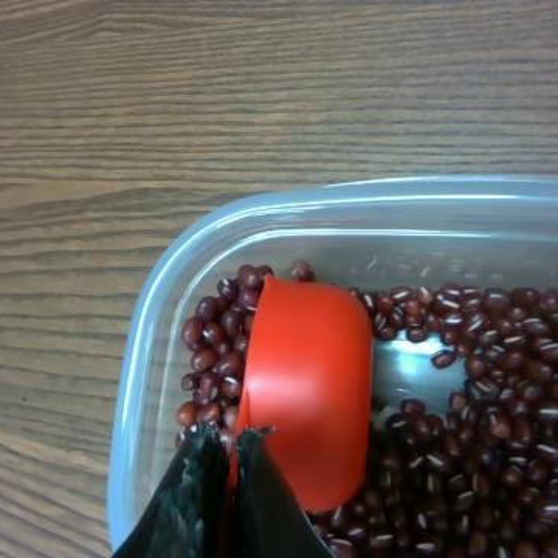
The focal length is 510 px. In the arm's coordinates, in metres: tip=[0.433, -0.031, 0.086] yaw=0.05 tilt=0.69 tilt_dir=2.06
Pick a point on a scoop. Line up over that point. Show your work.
Scoop: pixel (315, 403)
Spot straight below the gripper: (324, 418)
Error right in the image ≈ 0.008 m
Error up in the image ≈ 0.009 m
Image right, in the arm's axes = (cos(yaw), sin(yaw)) = (cos(0.05), sin(0.05)) = (0.999, 0.050)
Image up, in the arm's axes = (-sin(yaw), cos(yaw)) = (-0.050, 0.999)
Move = error right · image right + error up · image up = 0.008 · (0.999, 0.050) + 0.009 · (-0.050, 0.999) = (0.008, 0.009) m
Target = tip + move = (0.433, -0.031) + (0.008, 0.009) = (0.441, -0.022) m
Length of the move = √(0.008² + 0.009²) = 0.012 m
Lined up to begin with (within 0.02 m)? 0.012 < 0.02, so yes
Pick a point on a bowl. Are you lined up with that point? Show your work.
Bowl: pixel (487, 231)
Spot straight below the gripper: (324, 418)
Error right in the image ≈ 0.048 m
Error up in the image ≈ 0.047 m
Image right, in the arm's axes = (cos(yaw), sin(yaw)) = (cos(0.05), sin(0.05)) = (0.999, 0.050)
Image up, in the arm's axes = (-sin(yaw), cos(yaw)) = (-0.050, 0.999)
Move = error right · image right + error up · image up = 0.048 · (0.999, 0.050) + 0.047 · (-0.050, 0.999) = (0.046, 0.049) m
Target = tip + move = (0.433, -0.031) + (0.046, 0.049) = (0.479, 0.018) m
Length of the move = √(0.046² + 0.049²) = 0.067 m
Lined up (within 0.02 m)? 0.067 ≥ 0.02, so no
